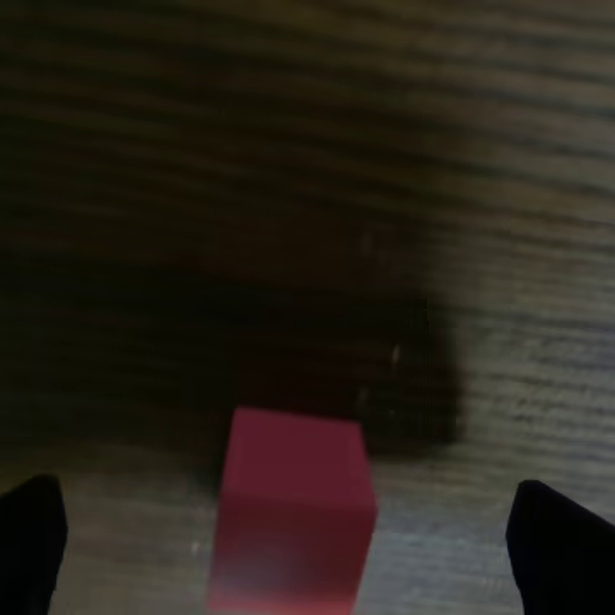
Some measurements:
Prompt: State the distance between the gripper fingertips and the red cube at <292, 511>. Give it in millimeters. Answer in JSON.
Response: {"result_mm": 8}

